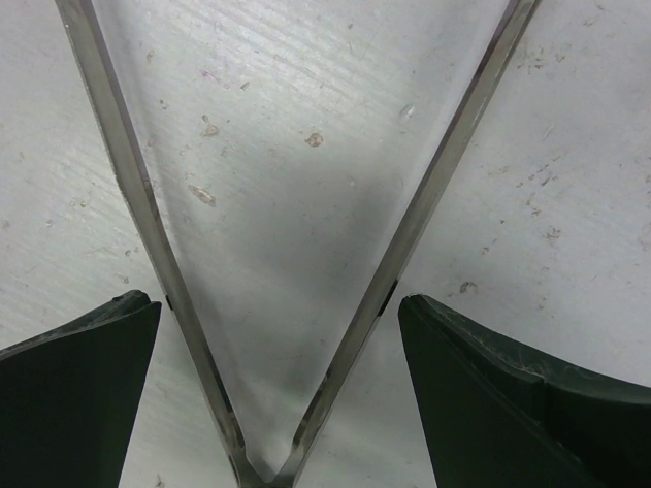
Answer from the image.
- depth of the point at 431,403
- 122 mm
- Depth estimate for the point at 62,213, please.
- 161 mm
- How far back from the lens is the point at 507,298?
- 170 mm
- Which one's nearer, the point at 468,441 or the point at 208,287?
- the point at 468,441
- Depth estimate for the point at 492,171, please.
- 161 mm
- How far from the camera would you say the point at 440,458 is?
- 117 mm
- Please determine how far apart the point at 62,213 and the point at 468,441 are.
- 154 mm
